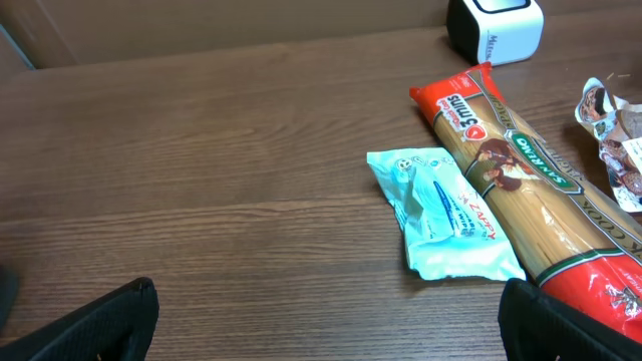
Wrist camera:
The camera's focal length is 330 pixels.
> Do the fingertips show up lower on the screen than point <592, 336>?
No.
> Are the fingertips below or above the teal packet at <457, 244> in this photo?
Below.
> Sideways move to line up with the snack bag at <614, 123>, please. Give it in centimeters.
25.7 to the right
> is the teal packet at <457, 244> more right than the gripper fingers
Yes.
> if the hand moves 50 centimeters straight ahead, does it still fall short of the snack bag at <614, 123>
No.
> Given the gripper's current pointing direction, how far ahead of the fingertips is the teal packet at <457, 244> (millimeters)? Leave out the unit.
120
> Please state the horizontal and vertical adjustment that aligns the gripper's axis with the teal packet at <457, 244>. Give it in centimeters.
9.8 to the right and 7.1 down
